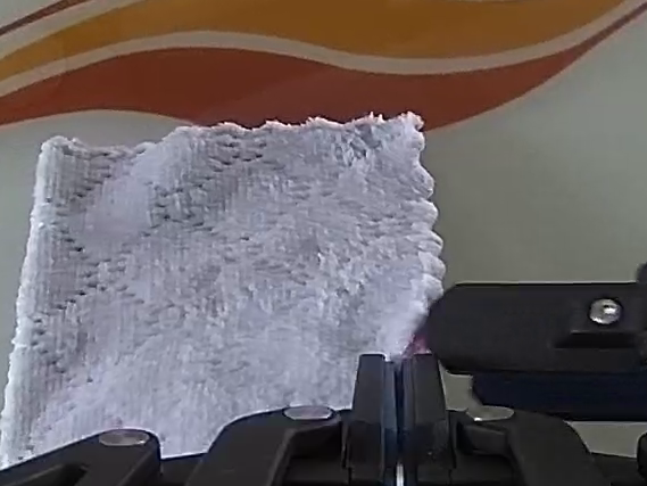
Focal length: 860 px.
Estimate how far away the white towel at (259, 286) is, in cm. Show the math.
Physical span: about 11.8 cm
Edge pixels: (19, 300), (440, 277)
Span in pixels = sqrt((440 - 19)^2 + (300 - 277)^2) = 422 px
Depth = focal length * physical span / span in pixels = 860 * 11.8 / 422 = 24.0 cm
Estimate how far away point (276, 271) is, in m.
0.23
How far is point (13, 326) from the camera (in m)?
0.22
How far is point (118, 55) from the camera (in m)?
0.29
